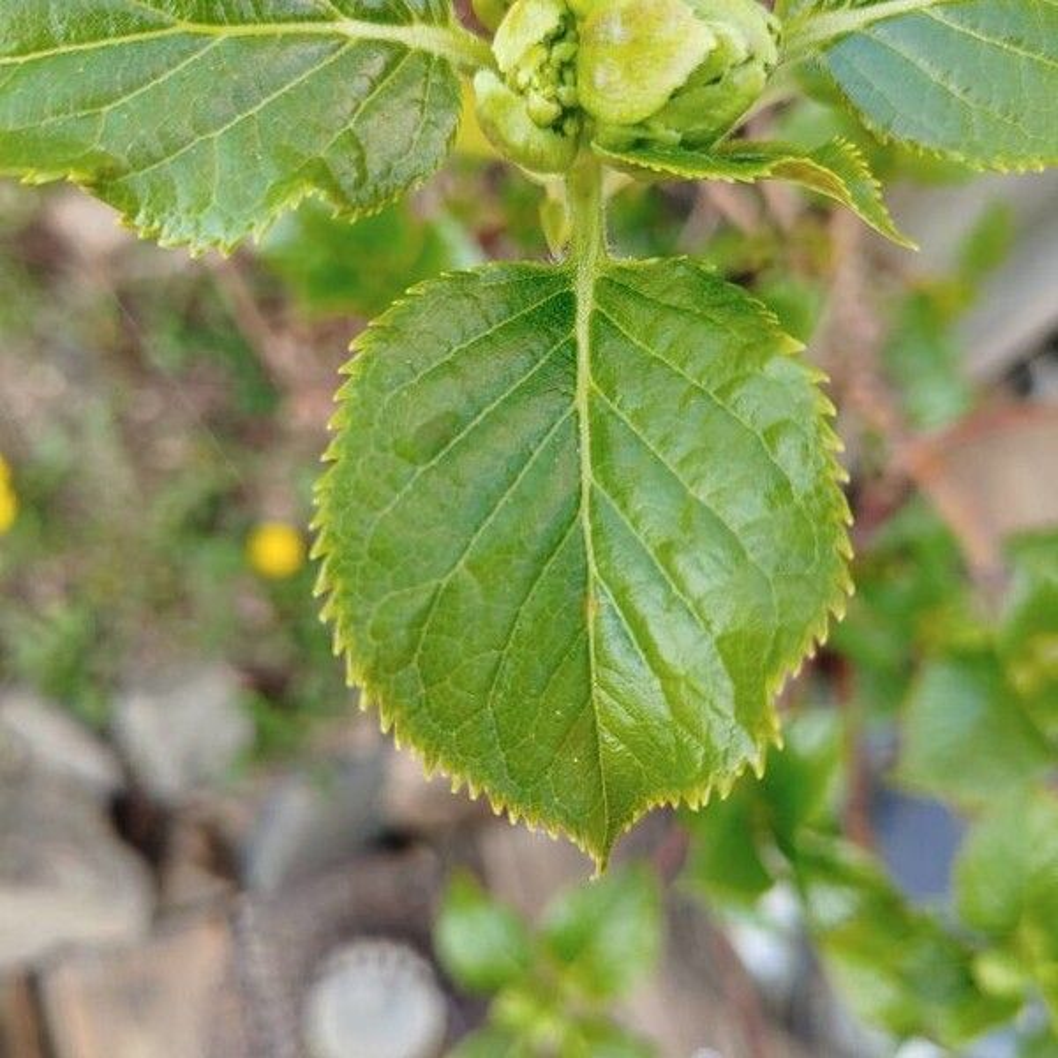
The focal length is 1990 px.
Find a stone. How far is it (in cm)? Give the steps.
Location: (184, 732)
Endpoints: (133, 771), (238, 690)
Apparent size = √((238 - 133)² + (771 - 690)²) = 133 px
Actual size ≈ 4.2 cm
Depth = focal length · actual size / apparent size = 1990 · 4.2 / 133 = 62.8 cm
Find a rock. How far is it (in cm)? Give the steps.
Location: (147, 997)
Endpoints: (44, 1014), (237, 983)
Apparent size = √((237 - 44)² + (1014 - 983)²) = 195 px
Actual size ≈ 6.4 cm
Depth = focal length · actual size / apparent size = 1990 · 6.4 / 195 = 65.3 cm
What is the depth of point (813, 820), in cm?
39.2
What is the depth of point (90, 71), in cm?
28.3
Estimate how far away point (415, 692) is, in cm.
28.9
